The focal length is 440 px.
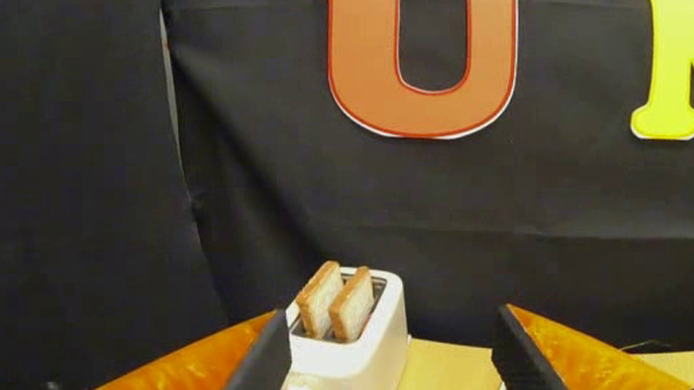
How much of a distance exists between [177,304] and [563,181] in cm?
69.9

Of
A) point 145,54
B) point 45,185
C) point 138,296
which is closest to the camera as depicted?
point 45,185

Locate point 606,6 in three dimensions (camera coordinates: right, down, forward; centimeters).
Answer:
(34.9, -28.5, 45.2)

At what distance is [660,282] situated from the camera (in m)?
0.551

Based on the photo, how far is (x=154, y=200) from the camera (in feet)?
2.221

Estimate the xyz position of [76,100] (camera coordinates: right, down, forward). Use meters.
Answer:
(-0.413, -0.140, 0.540)

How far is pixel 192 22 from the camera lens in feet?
2.077

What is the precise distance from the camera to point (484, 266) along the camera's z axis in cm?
64.4

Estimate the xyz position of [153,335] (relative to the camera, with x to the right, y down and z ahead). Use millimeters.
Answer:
(-364, 303, 707)

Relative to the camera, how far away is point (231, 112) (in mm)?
670

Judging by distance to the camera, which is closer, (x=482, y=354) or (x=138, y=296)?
(x=482, y=354)

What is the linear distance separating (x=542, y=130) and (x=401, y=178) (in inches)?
8.65

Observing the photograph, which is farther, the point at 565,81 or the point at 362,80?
the point at 362,80

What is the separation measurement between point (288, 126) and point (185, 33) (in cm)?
26.0

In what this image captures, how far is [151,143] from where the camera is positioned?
2.150ft

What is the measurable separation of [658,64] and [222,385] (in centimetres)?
63.4

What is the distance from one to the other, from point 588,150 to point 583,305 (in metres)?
0.299

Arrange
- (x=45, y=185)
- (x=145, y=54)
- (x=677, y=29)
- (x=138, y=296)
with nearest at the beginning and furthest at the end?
1. (x=677, y=29)
2. (x=45, y=185)
3. (x=145, y=54)
4. (x=138, y=296)

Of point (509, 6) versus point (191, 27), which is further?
point (191, 27)

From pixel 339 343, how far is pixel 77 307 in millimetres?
468

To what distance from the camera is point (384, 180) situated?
642mm

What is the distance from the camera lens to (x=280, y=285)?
31.20 inches

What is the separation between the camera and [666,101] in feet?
1.536
